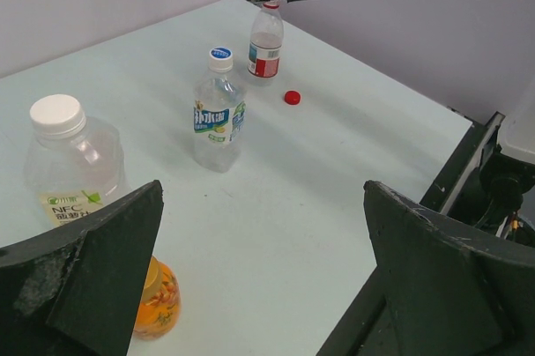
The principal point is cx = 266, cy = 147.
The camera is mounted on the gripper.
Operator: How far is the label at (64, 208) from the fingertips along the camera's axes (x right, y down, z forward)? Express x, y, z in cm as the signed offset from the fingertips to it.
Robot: (-19.3, 4.1, 18.0)
